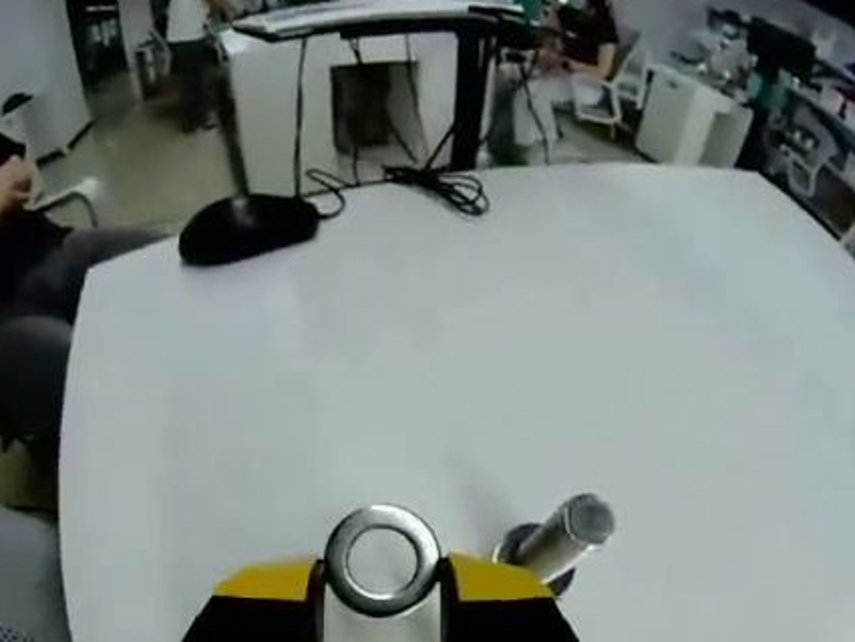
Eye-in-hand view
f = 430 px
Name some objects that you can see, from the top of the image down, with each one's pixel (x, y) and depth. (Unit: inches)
1. black computer mouse: [238, 228]; 11.7 in
2. silver metal cylinder: [550, 550]; 4.8 in

